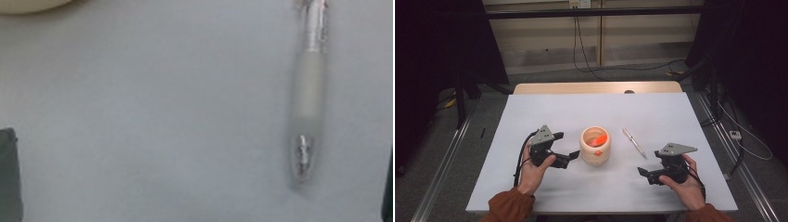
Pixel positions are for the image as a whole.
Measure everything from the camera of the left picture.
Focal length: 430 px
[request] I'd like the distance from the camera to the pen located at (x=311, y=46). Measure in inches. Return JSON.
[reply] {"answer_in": 6.9}
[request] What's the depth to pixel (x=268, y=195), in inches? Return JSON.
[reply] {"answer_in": 5.9}
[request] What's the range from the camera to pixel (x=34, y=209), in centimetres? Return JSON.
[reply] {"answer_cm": 14.5}
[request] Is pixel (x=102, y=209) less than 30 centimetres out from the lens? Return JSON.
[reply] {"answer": true}
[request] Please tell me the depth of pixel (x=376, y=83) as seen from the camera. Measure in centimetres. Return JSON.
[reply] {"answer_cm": 17.6}
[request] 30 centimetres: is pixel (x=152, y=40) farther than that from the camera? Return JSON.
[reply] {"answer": false}
